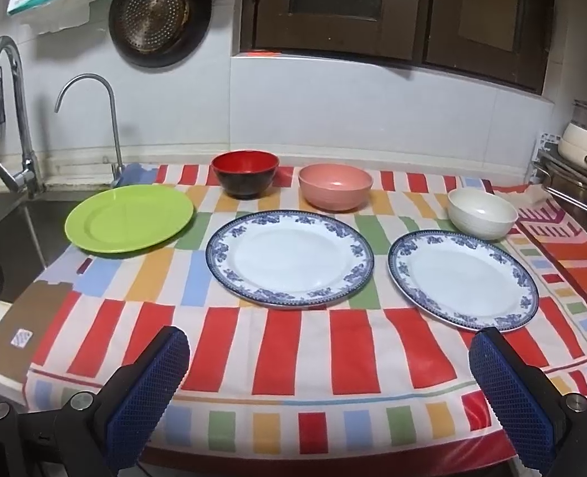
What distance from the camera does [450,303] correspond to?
0.351m

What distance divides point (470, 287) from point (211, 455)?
34.0cm

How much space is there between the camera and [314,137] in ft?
2.117

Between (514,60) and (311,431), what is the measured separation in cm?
82.5

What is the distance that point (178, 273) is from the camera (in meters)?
0.391

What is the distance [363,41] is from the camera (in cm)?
53.4

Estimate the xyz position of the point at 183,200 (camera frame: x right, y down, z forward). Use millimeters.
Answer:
(-175, -58, 519)

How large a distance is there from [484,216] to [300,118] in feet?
1.261

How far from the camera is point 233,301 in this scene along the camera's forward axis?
35.5 cm

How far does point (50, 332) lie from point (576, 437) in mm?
402

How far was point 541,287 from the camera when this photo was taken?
373mm

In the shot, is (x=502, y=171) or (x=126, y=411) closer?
(x=126, y=411)

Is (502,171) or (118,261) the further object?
(502,171)

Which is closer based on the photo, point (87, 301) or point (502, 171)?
point (87, 301)

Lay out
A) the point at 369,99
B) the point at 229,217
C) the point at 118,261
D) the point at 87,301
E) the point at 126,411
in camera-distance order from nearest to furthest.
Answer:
the point at 126,411
the point at 87,301
the point at 118,261
the point at 229,217
the point at 369,99

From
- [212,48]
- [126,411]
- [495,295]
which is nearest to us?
[126,411]

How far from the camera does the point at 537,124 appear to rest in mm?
603

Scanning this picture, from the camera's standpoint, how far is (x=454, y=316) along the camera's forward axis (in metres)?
0.319

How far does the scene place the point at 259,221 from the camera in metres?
0.483

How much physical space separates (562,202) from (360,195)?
439mm

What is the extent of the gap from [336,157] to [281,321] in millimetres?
419

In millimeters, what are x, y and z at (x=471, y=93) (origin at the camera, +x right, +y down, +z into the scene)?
(357, -297, 581)

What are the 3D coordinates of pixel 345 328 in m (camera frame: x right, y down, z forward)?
(0.049, 0.089, 0.325)
